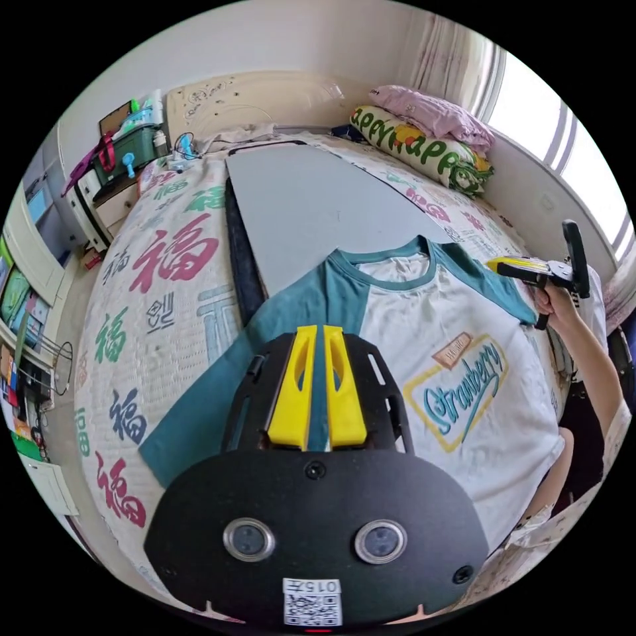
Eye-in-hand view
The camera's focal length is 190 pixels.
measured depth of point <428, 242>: 36cm.
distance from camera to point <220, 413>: 19cm.
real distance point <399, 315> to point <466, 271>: 25cm.
